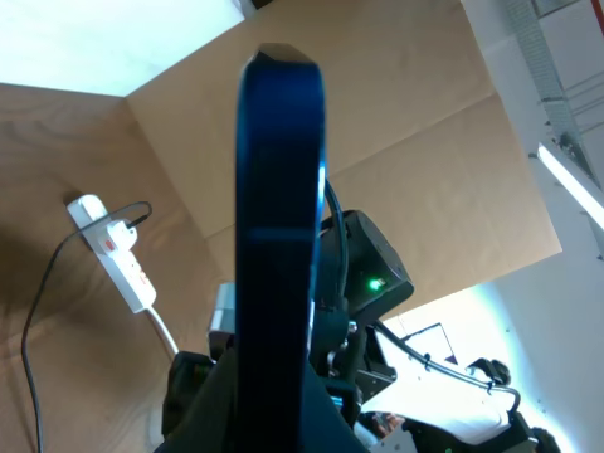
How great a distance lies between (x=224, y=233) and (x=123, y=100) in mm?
417

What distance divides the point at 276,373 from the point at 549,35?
3301mm

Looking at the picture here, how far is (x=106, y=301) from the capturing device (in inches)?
23.46

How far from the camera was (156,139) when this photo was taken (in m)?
1.001

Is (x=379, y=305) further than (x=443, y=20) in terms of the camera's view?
No

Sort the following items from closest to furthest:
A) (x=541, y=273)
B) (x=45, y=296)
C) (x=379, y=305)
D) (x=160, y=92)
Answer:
1. (x=379, y=305)
2. (x=45, y=296)
3. (x=160, y=92)
4. (x=541, y=273)

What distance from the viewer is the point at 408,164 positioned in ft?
3.134

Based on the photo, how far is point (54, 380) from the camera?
17.69 inches

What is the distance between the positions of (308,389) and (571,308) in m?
4.287

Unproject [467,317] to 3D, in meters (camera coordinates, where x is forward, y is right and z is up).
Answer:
(3.712, 1.440, -0.801)

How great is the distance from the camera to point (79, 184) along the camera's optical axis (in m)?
0.659

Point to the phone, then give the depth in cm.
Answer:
(283, 215), 5.4 cm

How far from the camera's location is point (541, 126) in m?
3.300

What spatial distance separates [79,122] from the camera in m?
0.741

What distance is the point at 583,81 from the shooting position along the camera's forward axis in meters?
2.747

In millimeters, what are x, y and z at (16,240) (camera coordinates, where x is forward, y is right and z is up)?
(484, -360, -18)

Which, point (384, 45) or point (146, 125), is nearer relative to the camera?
point (384, 45)

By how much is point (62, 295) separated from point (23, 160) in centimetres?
20.9
